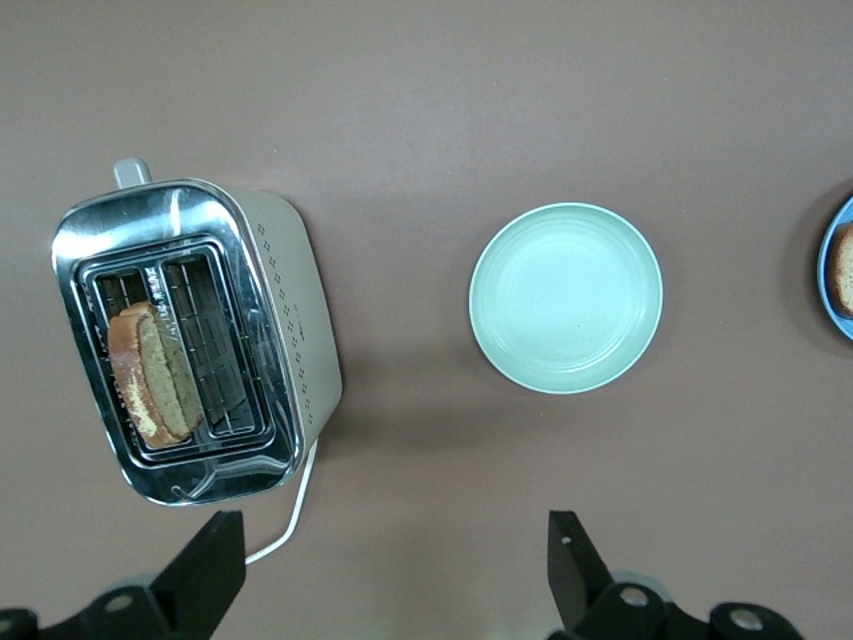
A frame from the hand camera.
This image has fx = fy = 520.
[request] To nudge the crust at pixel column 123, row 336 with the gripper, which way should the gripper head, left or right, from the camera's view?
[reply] Left
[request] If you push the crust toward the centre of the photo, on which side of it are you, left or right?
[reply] Left
